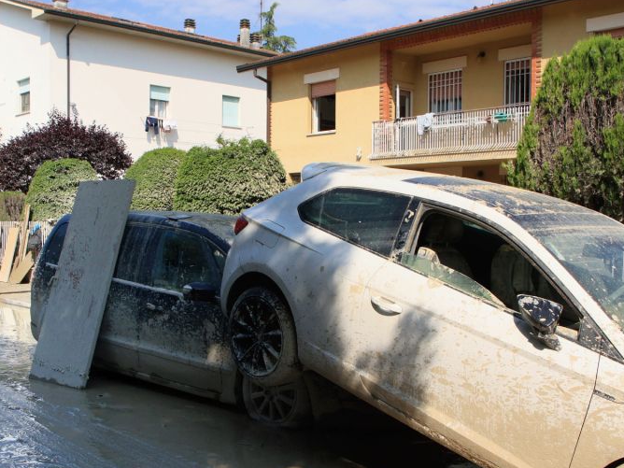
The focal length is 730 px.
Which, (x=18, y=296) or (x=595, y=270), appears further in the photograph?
(x=18, y=296)

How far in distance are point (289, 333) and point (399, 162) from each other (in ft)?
49.7

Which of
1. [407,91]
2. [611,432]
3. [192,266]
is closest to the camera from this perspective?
[611,432]

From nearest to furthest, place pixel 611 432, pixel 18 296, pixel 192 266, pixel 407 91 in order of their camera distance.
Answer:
pixel 611 432
pixel 192 266
pixel 18 296
pixel 407 91

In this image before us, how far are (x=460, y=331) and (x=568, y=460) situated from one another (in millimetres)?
804

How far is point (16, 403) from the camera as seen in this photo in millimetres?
6158

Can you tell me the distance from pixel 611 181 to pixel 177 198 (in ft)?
30.9

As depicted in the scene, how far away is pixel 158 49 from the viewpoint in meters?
28.3

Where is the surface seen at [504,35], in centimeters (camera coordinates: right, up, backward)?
(479, 494, -1799)

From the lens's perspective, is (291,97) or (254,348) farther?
(291,97)

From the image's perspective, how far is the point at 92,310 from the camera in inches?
262

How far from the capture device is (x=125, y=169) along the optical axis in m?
24.1

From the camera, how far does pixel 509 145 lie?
17.1 m

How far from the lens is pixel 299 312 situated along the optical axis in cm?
456

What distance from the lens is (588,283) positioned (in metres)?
3.76

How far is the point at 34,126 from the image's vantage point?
25.9 metres

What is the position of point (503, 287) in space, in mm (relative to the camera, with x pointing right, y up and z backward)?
(1228, -341, -4683)

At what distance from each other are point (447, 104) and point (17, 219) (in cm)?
1208

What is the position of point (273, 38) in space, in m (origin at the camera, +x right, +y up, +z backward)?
(-2.71, 13.66, -50.52)

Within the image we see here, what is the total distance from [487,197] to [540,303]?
3.28 ft

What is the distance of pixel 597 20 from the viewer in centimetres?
1553

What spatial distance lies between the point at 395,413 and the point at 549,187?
23.8ft

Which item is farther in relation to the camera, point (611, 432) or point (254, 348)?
point (254, 348)
